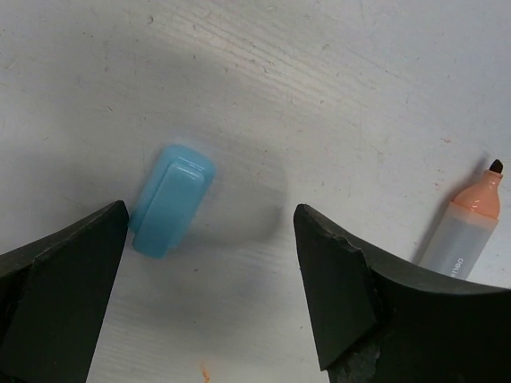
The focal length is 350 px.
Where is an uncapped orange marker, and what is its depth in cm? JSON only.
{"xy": [466, 231], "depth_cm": 16.3}
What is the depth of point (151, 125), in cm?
14.5
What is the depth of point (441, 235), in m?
0.168
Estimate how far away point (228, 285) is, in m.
0.170
